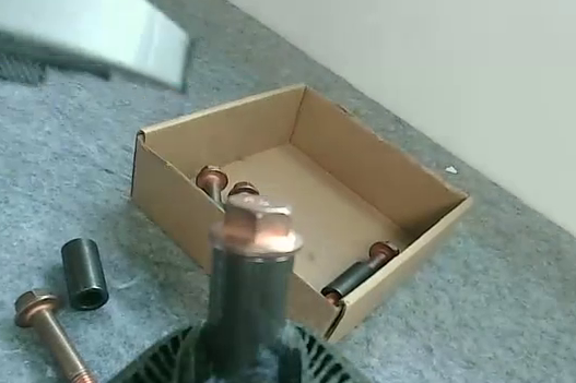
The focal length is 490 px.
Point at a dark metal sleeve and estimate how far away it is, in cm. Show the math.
Pixel: (85, 279)
Edges: (77, 239), (91, 309)
Size in the image = √((91 - 77)² + (309 - 239)²) = 71 px
True size ≈ 3.6 cm
Depth = focal length × true size / size in the image = 490 × 3.6 / 71 = 24.8 cm
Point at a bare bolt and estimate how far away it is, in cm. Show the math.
Pixel: (36, 304)
Edges: (23, 294), (94, 378)
Size in the image = √((94 - 23)² + (378 - 294)²) = 110 px
True size ≈ 5.0 cm
Depth = focal length × true size / size in the image = 490 × 5.0 / 110 = 22.3 cm
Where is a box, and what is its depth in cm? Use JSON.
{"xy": [357, 192], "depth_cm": 36.6}
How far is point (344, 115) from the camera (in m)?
0.35
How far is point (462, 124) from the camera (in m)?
0.45
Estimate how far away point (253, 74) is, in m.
0.47
